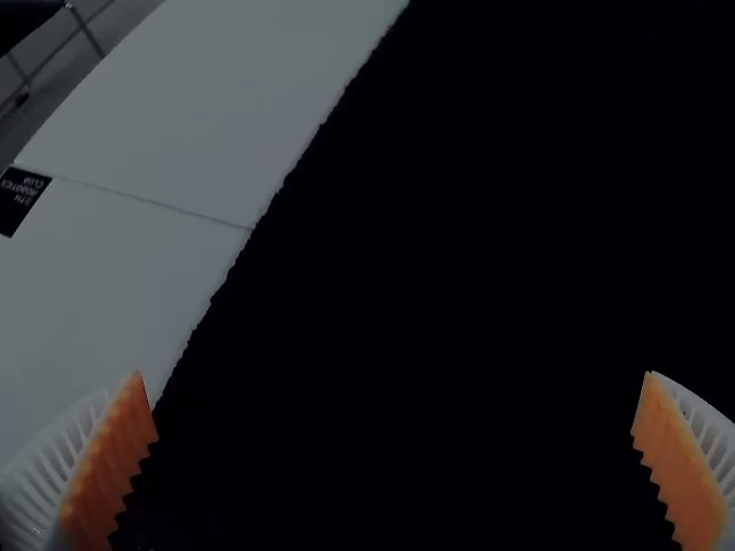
Roughly how much farther back than the spot at pixel (x=59, y=449) is the spot at pixel (x=203, y=94)?
A) 20.3 cm B) 28.5 cm
Answer: B) 28.5 cm
Roughly how much farther back than the spot at pixel (x=223, y=181) is the spot at pixel (x=281, y=62)?
A) 11.2 cm B) 5.8 cm C) 3.0 cm D) 1.6 cm
Answer: B) 5.8 cm
Roughly how much farther back than the spot at pixel (x=51, y=317) is the spot at pixel (x=268, y=148)?
A) 6.4 cm B) 11.5 cm C) 3.6 cm
Answer: A) 6.4 cm
What's the distance to the spot at pixel (x=97, y=208) from the camera position?
A) 143.4 cm B) 31.9 cm C) 67.7 cm
Answer: B) 31.9 cm
